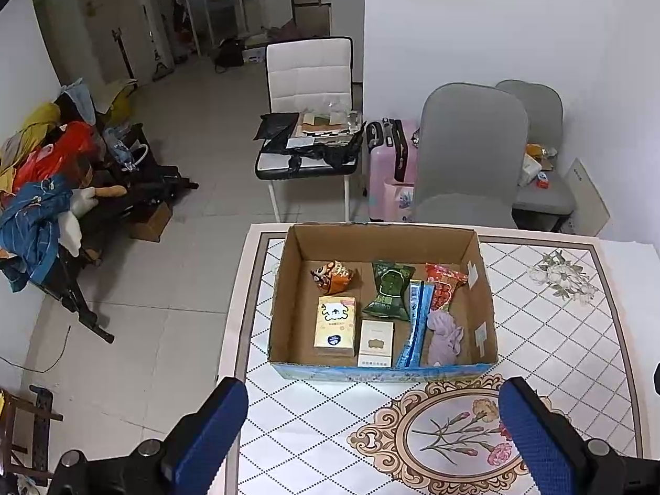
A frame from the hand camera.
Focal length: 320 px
If the red packet at (444, 284) is the target, which direction of camera turn would worsen the aim, right or left?
1) left
2) right
-> 1
To set a sponge in the opposite half of the image from the part of the crumpled purple cloth at (445, 337), should the robot put it in the left or right half?
1) left
2) right
-> 1
